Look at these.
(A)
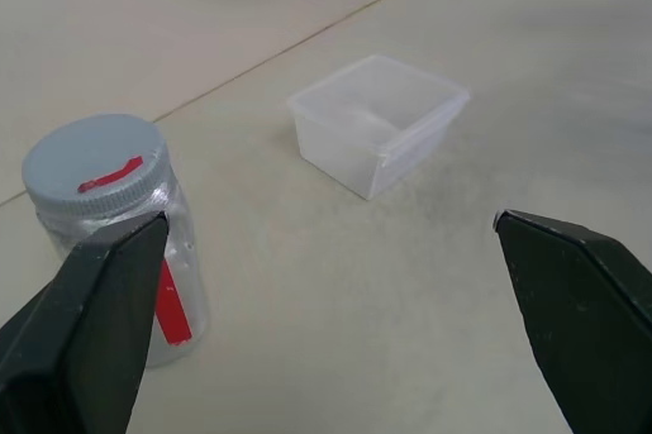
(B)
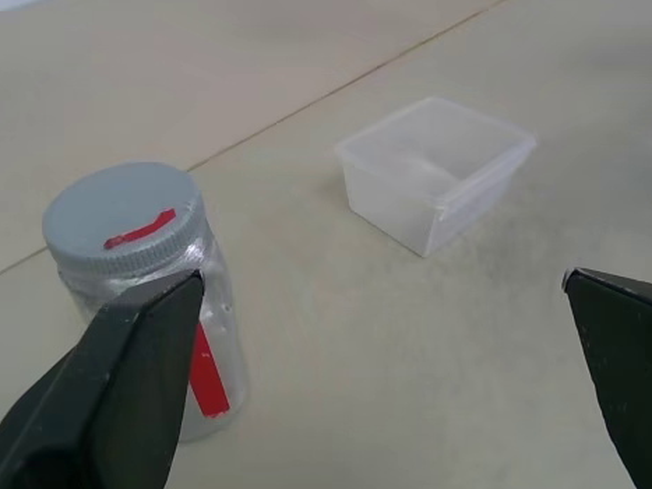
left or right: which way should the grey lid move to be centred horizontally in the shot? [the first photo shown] right
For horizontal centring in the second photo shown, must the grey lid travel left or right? right
